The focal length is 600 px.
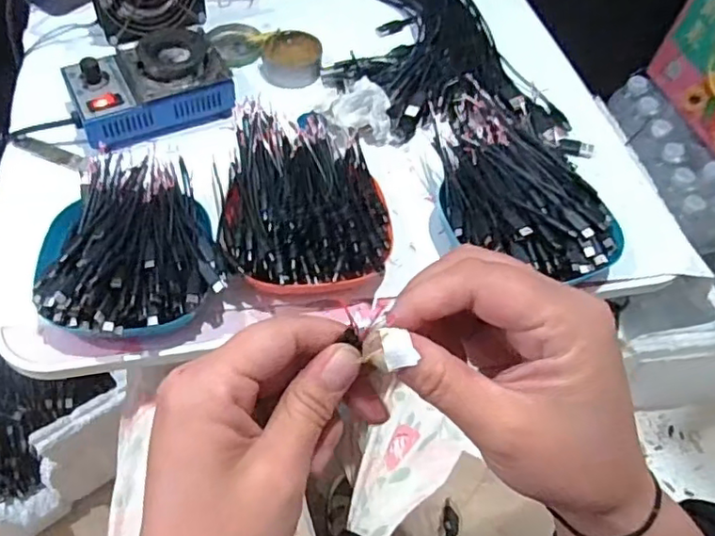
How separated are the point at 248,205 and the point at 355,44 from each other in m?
0.310

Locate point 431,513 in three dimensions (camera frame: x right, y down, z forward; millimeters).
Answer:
(56, 192, 458)

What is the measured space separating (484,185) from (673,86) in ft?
2.598

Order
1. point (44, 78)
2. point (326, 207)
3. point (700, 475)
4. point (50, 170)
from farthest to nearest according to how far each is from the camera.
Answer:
point (700, 475), point (44, 78), point (50, 170), point (326, 207)

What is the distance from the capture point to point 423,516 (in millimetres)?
454

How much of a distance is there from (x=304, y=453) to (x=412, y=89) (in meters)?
0.491

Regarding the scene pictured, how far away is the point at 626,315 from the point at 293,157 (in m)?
0.760

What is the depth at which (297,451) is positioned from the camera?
0.209 metres

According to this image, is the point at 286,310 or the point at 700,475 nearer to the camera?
the point at 286,310

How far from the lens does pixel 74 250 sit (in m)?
0.430

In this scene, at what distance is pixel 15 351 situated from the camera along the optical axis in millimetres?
431

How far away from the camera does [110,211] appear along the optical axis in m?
0.460

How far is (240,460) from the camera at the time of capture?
0.658 feet

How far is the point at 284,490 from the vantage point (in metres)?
0.200

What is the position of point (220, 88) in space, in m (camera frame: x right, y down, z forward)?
(-0.136, -0.173, 0.586)

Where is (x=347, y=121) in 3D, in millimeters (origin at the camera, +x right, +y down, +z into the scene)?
(-13, -138, 588)

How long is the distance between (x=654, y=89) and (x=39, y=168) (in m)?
1.051

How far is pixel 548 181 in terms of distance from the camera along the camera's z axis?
0.518 metres

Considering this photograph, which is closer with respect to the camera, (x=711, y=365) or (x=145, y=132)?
(x=145, y=132)

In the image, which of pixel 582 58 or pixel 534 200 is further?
pixel 582 58

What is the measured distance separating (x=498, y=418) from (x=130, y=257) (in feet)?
1.026

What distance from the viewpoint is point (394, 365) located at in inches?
8.83

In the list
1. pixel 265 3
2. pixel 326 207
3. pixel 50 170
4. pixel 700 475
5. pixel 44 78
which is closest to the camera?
pixel 326 207
